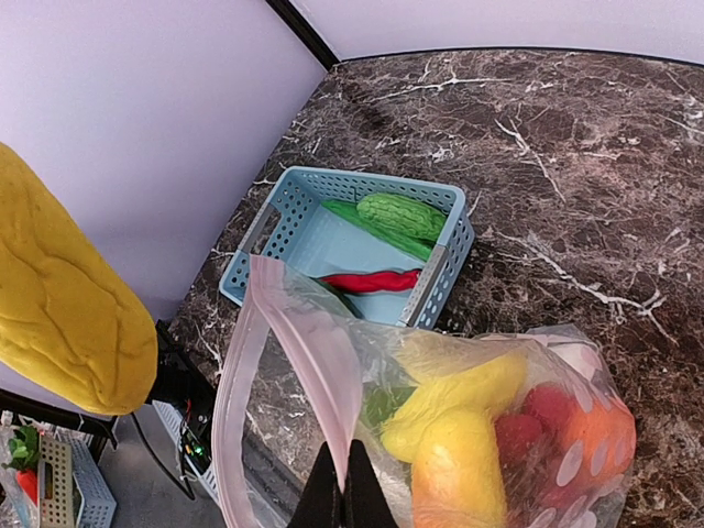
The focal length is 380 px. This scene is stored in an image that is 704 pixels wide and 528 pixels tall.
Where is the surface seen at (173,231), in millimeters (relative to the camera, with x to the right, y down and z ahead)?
(-339, -66, 705)

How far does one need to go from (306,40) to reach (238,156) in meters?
0.327

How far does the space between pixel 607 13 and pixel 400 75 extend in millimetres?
385

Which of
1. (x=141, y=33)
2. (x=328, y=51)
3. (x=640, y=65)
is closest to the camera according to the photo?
(x=640, y=65)

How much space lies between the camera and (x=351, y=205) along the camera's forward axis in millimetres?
523

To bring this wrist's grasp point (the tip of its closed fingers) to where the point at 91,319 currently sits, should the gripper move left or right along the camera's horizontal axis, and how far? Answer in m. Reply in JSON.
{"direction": "left", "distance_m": 0.073}

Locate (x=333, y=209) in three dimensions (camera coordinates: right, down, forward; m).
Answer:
(-0.012, -0.079, 0.543)

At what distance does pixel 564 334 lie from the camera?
30.8 centimetres

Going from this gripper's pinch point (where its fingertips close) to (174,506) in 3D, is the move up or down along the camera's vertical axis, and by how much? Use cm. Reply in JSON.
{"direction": "down", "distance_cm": 34.2}

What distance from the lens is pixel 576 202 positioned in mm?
356

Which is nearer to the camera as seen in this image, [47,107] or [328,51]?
[47,107]

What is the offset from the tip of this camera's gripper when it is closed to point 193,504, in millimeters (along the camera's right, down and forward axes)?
(-228, 315, 372)

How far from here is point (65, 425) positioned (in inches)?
23.62

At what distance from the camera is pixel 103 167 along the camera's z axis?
574 millimetres

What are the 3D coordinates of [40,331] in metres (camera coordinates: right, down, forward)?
(-0.081, 0.018, 0.077)

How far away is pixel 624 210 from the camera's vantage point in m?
0.320

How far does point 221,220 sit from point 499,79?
1.981 ft

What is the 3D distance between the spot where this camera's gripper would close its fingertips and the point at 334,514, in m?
0.029

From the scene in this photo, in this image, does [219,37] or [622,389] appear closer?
[622,389]

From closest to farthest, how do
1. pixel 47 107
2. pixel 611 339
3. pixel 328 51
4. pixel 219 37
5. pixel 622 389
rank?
pixel 622 389, pixel 611 339, pixel 47 107, pixel 219 37, pixel 328 51

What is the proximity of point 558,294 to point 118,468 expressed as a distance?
2.752 ft

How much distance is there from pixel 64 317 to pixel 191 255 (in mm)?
705

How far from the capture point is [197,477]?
48.6 cm

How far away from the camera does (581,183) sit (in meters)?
0.361

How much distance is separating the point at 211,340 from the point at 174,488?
26.6 centimetres

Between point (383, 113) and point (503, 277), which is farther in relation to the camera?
point (383, 113)

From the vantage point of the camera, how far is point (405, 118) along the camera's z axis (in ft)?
1.884
